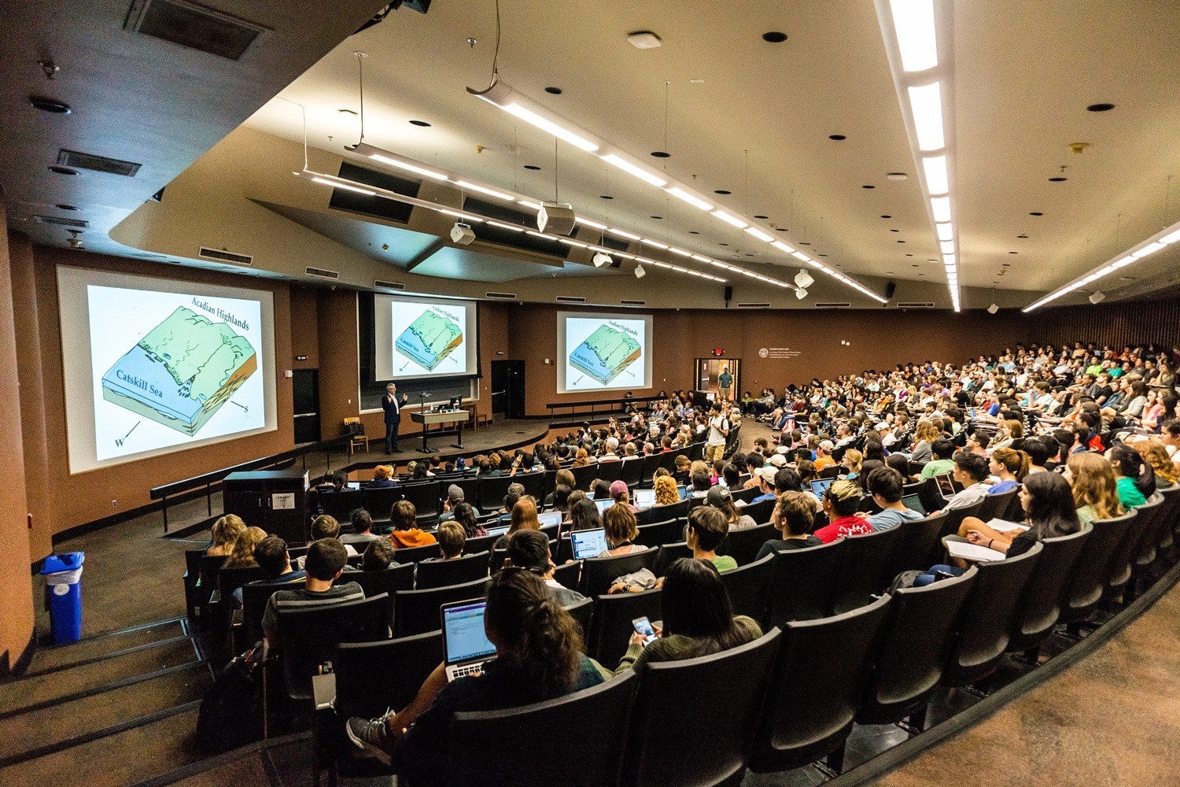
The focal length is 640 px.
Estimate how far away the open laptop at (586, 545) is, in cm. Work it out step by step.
Endpoints: (571, 546), (606, 541)
Real span ≈ 25.8 cm
Span in the image = √((606 - 571)² + (546 - 541)²) = 35 px
Distance = focal length · real span / span in the image = 640 · 25.8 / 35 = 471.8 cm
